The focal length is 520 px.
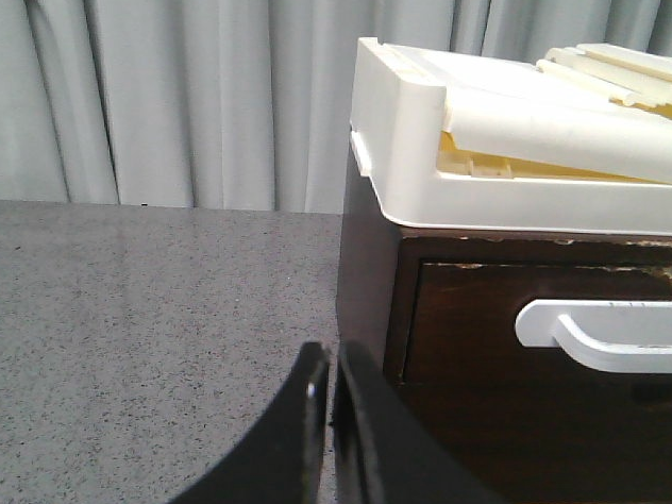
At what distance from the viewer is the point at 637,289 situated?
0.284m

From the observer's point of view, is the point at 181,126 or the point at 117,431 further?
the point at 181,126

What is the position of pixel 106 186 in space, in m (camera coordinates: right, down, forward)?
(-0.329, -0.094, 0.755)

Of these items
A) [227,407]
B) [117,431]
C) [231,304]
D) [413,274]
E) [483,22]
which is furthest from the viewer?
[483,22]

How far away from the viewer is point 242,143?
0.732 meters

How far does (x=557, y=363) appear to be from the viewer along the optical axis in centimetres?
30.2

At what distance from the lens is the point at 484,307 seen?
0.927 ft

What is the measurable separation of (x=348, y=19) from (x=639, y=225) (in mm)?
503

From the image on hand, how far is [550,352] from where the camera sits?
0.298 meters

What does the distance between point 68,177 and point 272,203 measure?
11.42 inches

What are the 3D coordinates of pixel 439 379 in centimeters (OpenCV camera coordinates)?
(5.9, 7.2, 30.2)

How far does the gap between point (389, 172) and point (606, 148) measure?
0.349 feet

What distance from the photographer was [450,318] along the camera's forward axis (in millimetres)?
284

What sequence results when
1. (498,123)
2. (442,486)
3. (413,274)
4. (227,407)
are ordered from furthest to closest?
(227,407) → (413,274) → (498,123) → (442,486)

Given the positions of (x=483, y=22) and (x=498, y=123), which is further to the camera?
(x=483, y=22)

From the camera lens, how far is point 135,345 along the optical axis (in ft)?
1.628

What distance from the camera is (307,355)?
0.104 metres

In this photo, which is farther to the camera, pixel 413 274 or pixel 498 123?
pixel 413 274

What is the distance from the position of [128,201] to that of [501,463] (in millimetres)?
629

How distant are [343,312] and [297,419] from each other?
0.422 meters

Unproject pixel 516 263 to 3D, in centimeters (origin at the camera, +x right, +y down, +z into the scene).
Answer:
(9.3, 0.6, 27.3)

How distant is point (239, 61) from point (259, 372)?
414 mm

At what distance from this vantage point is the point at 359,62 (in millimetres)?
424
